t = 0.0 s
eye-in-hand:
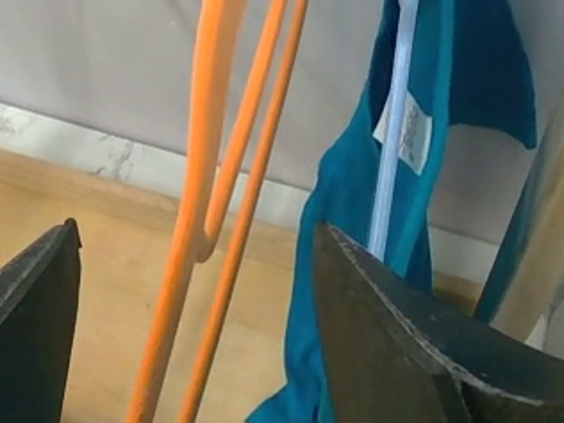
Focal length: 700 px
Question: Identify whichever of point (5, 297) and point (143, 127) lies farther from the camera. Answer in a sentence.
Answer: It's point (143, 127).

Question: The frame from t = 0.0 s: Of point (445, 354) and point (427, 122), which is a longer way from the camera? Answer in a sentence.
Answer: Point (427, 122) is deeper.

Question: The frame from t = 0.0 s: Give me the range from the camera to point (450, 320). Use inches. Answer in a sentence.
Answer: It's 3.8 inches away.

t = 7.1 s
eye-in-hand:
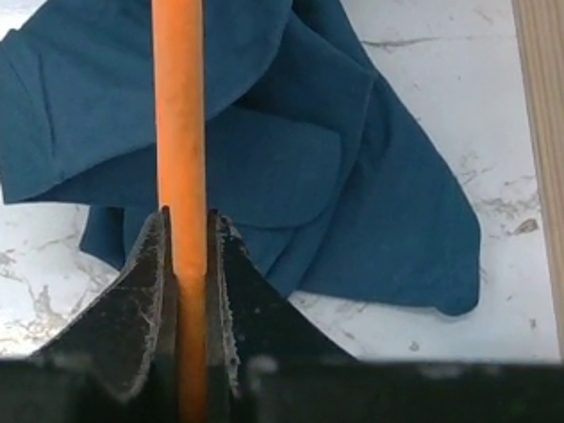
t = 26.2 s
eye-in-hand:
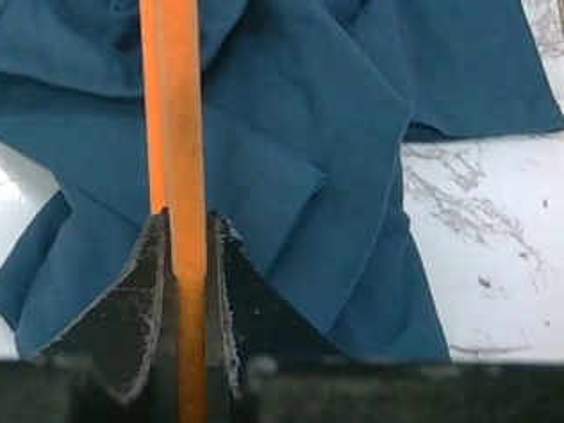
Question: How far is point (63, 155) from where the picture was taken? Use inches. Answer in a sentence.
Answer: The depth is 9.9 inches.

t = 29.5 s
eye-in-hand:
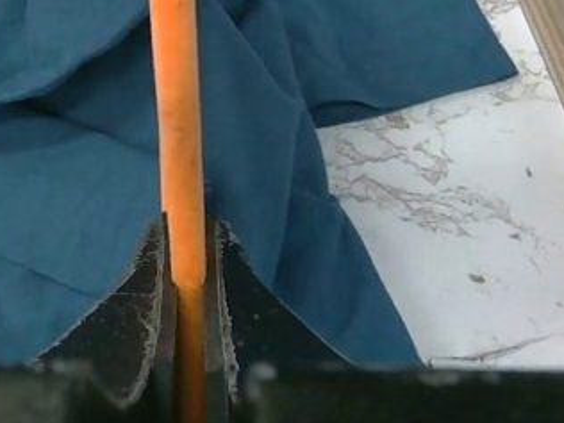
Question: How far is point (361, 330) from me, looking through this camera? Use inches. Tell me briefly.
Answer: Somewhere near 10.6 inches.

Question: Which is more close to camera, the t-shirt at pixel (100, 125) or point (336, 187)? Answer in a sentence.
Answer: The t-shirt at pixel (100, 125) is the nearer one.

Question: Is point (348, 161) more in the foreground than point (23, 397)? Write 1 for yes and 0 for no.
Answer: 0

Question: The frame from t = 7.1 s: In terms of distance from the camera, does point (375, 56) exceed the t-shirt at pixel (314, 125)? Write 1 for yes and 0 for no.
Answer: 1

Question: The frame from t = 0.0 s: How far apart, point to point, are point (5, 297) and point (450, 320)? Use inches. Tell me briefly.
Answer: 2.4 inches

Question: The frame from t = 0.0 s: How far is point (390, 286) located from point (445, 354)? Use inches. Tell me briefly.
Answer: Roughly 1.0 inches in a straight line.

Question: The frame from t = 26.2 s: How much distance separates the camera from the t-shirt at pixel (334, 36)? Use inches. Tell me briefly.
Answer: Close to 9.9 inches.

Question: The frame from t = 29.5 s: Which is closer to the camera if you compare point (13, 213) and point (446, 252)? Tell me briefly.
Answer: Should be point (13, 213).

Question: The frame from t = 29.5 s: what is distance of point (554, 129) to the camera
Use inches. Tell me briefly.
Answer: About 13.7 inches from the camera.

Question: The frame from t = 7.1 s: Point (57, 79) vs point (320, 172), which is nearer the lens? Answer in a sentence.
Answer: That would be point (57, 79).

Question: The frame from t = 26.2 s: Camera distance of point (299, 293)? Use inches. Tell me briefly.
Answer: Maybe 10.2 inches.

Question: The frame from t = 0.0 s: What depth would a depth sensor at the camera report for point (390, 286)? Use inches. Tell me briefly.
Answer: Roughly 4.3 inches from the viewpoint.

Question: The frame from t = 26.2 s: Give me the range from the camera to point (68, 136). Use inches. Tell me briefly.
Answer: Close to 10.0 inches.

